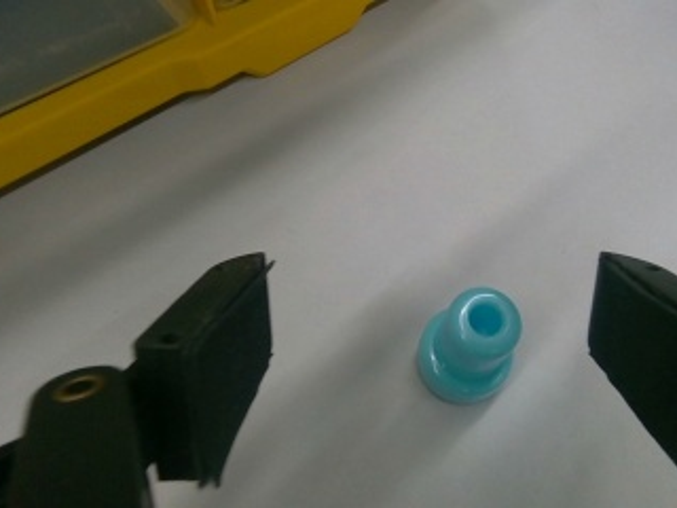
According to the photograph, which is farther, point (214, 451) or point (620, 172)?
point (620, 172)

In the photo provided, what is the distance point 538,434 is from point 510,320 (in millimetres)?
45

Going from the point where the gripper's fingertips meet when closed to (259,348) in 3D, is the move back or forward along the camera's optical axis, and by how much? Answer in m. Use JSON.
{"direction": "back", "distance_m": 0.022}

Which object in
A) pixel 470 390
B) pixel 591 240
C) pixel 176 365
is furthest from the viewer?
pixel 591 240

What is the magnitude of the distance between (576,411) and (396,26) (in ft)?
0.577

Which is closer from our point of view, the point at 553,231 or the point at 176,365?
the point at 176,365

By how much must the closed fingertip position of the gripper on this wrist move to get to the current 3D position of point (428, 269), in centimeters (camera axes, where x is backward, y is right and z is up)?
(-3.8, 0.9, 0.2)

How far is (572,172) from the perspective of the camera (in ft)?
0.544

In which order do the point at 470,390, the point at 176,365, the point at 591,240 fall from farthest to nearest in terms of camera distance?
the point at 591,240, the point at 470,390, the point at 176,365

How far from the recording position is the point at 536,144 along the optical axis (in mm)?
173

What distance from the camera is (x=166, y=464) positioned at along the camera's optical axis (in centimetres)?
7.1

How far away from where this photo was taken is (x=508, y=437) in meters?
0.125

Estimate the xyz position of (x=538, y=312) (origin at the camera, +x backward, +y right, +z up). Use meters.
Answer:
(-0.141, 0.064, -0.019)

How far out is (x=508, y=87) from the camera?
18.7 cm

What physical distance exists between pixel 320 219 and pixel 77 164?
93 millimetres

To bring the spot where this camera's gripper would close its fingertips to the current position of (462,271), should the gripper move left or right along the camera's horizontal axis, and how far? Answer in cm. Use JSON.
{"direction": "right", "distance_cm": 2.0}

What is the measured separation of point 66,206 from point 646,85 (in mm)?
234

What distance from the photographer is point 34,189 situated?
173mm

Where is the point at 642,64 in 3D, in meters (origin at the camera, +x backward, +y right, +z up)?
(-0.191, 0.135, 0.084)

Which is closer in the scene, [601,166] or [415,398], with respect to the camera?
[415,398]

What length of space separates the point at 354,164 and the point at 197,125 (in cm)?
6.4

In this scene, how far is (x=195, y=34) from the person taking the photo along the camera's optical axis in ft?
0.562

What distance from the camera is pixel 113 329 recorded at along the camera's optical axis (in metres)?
0.147

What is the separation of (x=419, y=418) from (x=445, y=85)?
0.134 meters

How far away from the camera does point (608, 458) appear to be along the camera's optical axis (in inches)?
4.73

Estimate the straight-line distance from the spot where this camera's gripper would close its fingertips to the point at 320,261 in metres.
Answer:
0.050

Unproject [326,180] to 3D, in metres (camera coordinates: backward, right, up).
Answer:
(-0.169, -0.004, 0.027)
